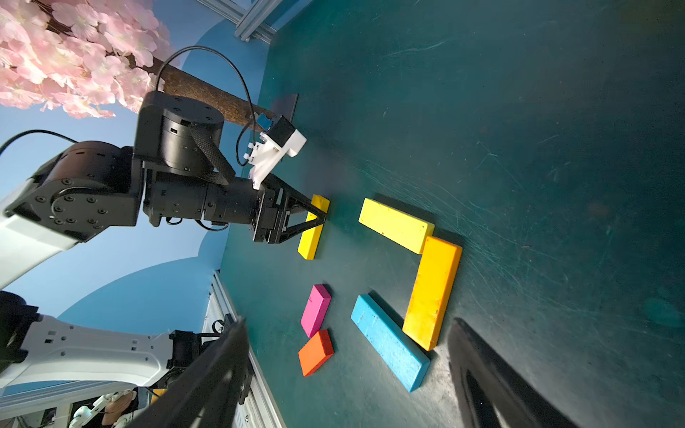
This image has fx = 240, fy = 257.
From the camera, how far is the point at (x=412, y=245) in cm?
23.2 cm

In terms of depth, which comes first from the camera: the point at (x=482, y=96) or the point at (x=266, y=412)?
the point at (x=482, y=96)

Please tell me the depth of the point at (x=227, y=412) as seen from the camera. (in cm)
8.3 cm

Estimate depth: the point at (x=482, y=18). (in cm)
22.8 cm

